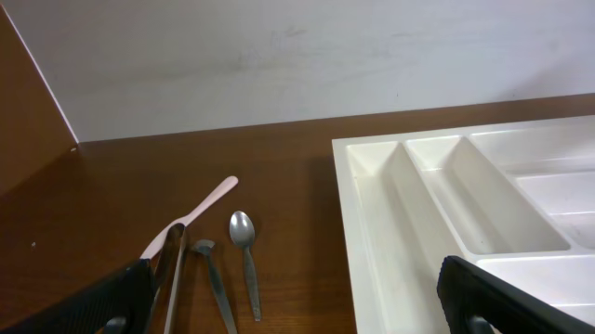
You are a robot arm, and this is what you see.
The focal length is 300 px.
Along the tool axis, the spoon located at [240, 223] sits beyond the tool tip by 200 millimeters.
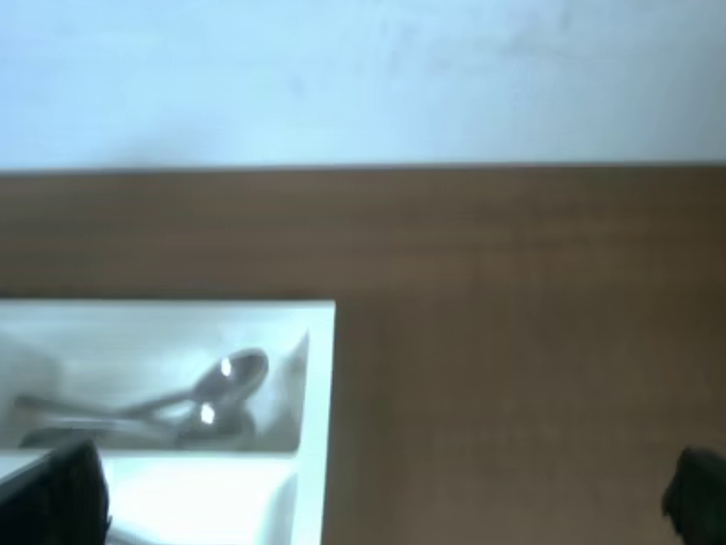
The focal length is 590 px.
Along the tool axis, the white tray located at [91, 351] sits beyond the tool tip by 316 millimeters.
